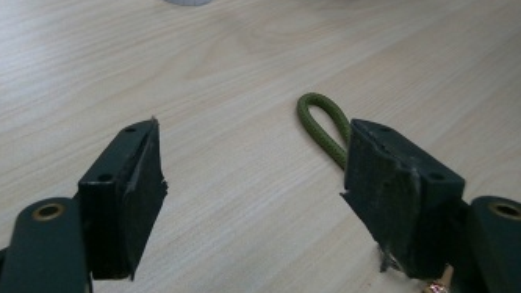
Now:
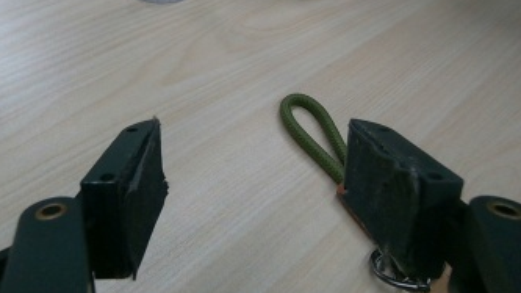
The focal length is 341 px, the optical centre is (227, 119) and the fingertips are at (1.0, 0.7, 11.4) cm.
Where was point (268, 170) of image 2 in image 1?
[285, 161]
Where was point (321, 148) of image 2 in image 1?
[336, 143]
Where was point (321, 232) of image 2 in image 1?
[334, 220]
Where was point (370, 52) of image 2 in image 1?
[383, 60]
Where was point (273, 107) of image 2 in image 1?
[290, 104]
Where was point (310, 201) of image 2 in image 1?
[324, 191]
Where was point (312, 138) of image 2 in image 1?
[327, 134]
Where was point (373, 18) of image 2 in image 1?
[387, 29]
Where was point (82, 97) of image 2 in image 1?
[109, 86]
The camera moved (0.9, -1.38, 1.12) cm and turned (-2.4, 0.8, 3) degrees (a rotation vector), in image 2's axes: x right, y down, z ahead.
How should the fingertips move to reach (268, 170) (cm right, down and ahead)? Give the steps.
Same point in image 1: (285, 161)
Lens distortion: small
With the camera's turn undone = (285, 161) rotated by (2.4, -0.8, -3) degrees = (282, 144)
Parallax in y = 144 - 170 = -26 px
Pixels from centre = 144 - 119 = 25 px
Depth = (focal length * move down - pixels from centre * move ahead) / parallax = (341 * (-1.38) - 25 * 1.12) / (-26) = (-470.58 - 28) / (-26) = -498.58 / (-26) = 19.2 cm
Right of the camera = (x - centre x) * depth / focal length = (268 - 227) * 19.2 / 341 = 2.3 cm
Down from the camera = (y - centre y) * depth / focal length = (170 - 119) * 19.2 / 341 = 2.9 cm
From the fingertips = (right, down, depth) - fingertips = (2.3, 2.9, 19.2) - (1.0, 0.7, 11.4) = (1.3, 2.2, 7.8) cm
If I closed now, would that point be between the fingertips? no
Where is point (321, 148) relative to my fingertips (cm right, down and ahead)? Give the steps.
Same point in image 1: (336, 143)
Lens distortion: small
With the camera's turn undone = (336, 143) rotated by (2.4, -0.8, -3) degrees = (331, 123)
Parallax in y = 123 - 148 = -25 px
Pixels from centre = 123 - 119 = 4 px
Depth = (focal length * move down - pixels from centre * move ahead) / parallax = (341 * (-1.38) - 4 * 1.12) / (-25) = (-470.58 - 4.48) / (-25) = -475.06 / (-25) = 19.0 cm
Right of the camera = (x - centre x) * depth / focal length = (321 - 227) * 19.0 / 341 = 5.2 cm
Down from the camera = (y - centre y) * depth / focal length = (148 - 119) * 19.0 / 341 = 1.6 cm
From the fingertips = (right, down, depth) - fingertips = (5.2, 1.6, 19.0) - (1.0, 0.7, 11.4) = (4.2, 0.9, 7.6) cm
If I closed now, would that point be between the fingertips? no
